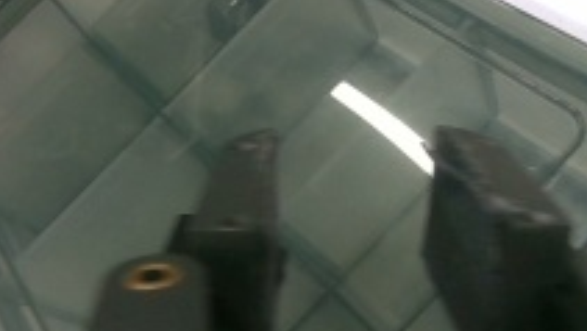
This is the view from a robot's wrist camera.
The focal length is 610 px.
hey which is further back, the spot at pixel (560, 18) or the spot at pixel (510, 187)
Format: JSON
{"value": "spot at pixel (560, 18)"}
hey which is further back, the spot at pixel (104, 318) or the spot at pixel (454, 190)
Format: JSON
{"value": "spot at pixel (454, 190)"}
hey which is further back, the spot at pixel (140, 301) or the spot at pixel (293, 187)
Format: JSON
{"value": "spot at pixel (293, 187)"}
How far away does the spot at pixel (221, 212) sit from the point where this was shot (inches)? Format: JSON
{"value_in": 3.3}
